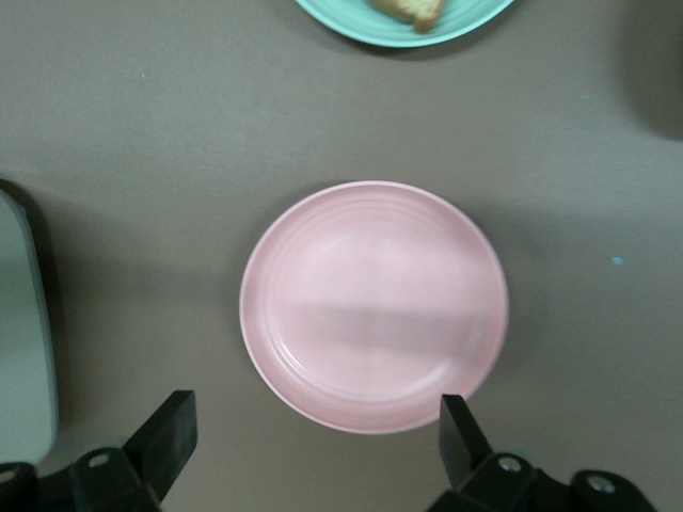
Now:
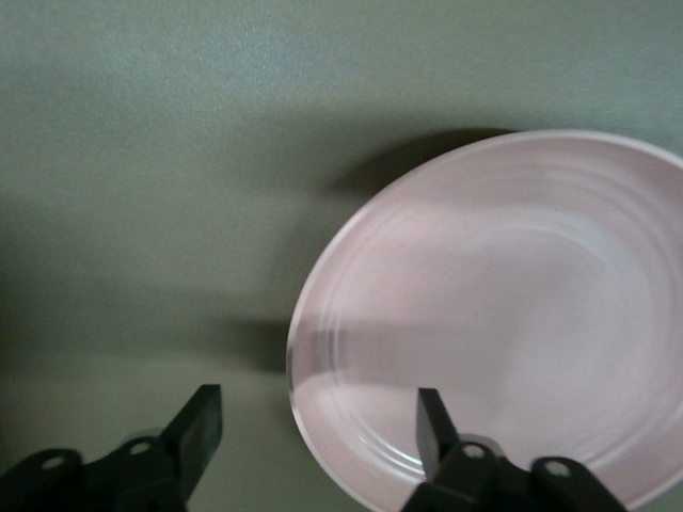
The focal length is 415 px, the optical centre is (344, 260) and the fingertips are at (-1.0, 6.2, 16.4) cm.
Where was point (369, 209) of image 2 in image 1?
[279, 224]
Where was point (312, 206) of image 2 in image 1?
[257, 220]
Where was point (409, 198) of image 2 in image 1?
[305, 218]
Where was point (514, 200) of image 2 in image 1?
[367, 218]
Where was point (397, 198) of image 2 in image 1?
[297, 218]
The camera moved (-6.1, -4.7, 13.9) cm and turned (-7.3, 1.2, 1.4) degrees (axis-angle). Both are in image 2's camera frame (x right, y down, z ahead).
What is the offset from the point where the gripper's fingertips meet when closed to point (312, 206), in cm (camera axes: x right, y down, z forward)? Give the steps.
Same point in image 1: (257, 220)
Lens distortion: small
Corrected for the turn = (257, 220) rotated by (7.3, -1.2, -1.4) degrees = (244, 168)
Shift in x = 244 − 312 = -68 px
Pixels from centre = 244 − 344 = -100 px
Depth = (focal length × move right − pixels from centre × move ahead) ÷ shift = (415 × (-6.1) − (-100) × 13.9) ÷ (-68) = (-2531.5 − (-1390)) ÷ (-68) = -1141.5 ÷ (-68) = 16.8 cm
Right of the camera = (x − centre x) × depth ÷ focal length = (312 − 344) × 16.8 ÷ 415 = -1.3 cm
Down from the camera = (y − centre y) × depth ÷ focal length = (206 − 260) × 16.8 ÷ 415 = -2.2 cm
From the fingertips = (right, down, depth) − fingertips = (-1.3, -2.2, 16.8) − (-1.0, 6.2, 16.4) = (-0.3, -8.4, 0.4) cm
Would the fingertips close on that exact spot? no
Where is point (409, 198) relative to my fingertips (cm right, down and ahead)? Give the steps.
Same point in image 1: (305, 218)
Lens distortion: small
Corrected for the turn = (305, 218) rotated by (7.3, -1.2, -1.4) degrees = (294, 165)
Shift in x = 294 − 409 = -115 px
Pixels from centre = 294 − 344 = -50 px
Depth = (focal length × move right − pixels from centre × move ahead) ÷ shift = (415 × (-6.1) − (-50) × 13.9) ÷ (-115) = (-2531.5 − (-695)) ÷ (-115) = -1836.5 ÷ (-115) = 16.0 cm
Right of the camera = (x − centre x) × depth ÷ focal length = (409 − 344) × 16.0 ÷ 415 = 2.5 cm
Down from the camera = (y − centre y) × depth ÷ focal length = (198 − 260) × 16.0 ÷ 415 = -2.4 cm
From the fingertips = (right, down, depth) − fingertips = (2.5, -2.4, 16.0) − (-1.0, 6.2, 16.4) = (3.5, -8.6, -0.4) cm
Would the fingertips close on that exact spot? no
